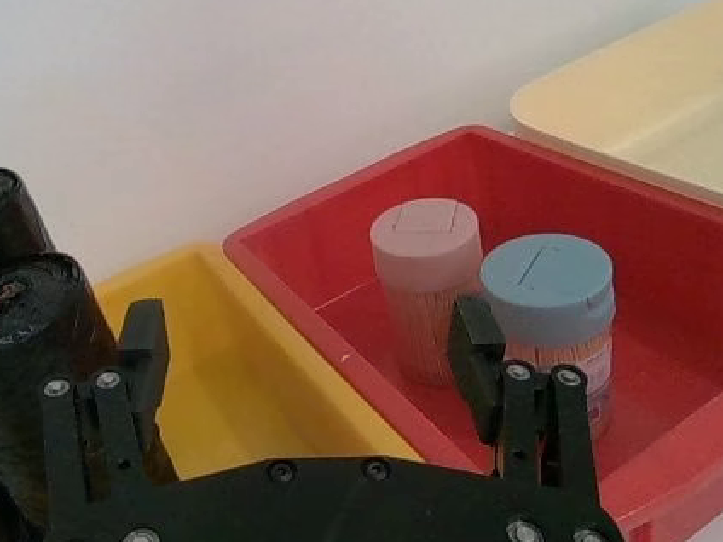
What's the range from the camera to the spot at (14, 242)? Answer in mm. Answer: approx. 233mm
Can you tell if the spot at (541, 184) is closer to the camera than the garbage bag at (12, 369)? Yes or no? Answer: no
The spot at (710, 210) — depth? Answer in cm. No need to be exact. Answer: approx. 30cm
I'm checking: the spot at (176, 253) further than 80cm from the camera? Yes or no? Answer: no
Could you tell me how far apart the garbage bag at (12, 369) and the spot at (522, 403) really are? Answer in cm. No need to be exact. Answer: approx. 12cm
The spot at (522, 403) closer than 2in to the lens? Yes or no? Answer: no
